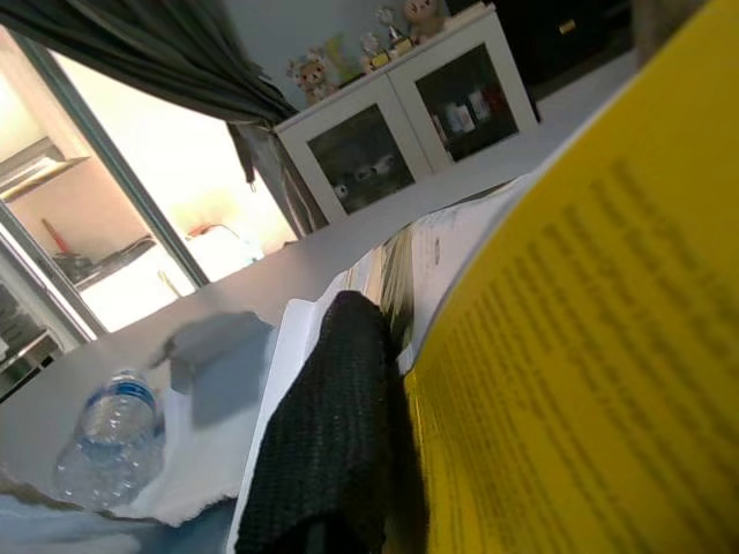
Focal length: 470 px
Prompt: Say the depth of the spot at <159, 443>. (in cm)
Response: 30.0 centimetres

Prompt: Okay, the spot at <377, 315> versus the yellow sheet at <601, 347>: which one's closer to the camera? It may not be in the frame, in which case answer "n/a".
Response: The yellow sheet at <601, 347>

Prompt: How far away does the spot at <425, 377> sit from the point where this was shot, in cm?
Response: 7.2 centimetres

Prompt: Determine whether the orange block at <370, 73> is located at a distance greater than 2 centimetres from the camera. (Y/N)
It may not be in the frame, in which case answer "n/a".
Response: n/a

